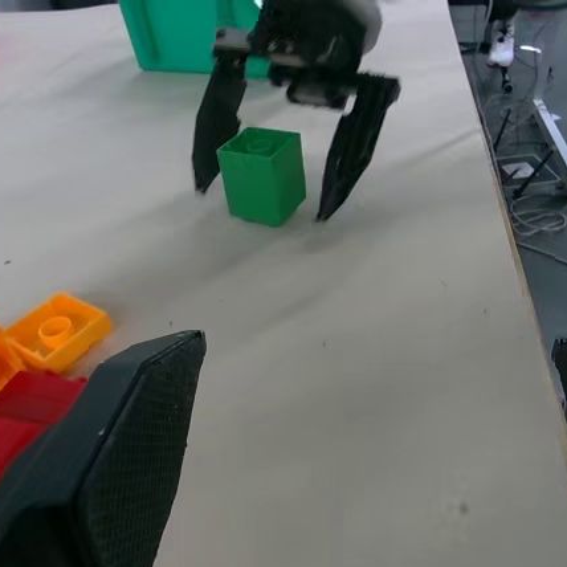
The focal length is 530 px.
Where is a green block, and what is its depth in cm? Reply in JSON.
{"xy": [261, 168], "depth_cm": 27.7}
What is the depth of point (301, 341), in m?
0.221
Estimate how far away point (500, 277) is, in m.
0.248
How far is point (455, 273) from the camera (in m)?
0.251
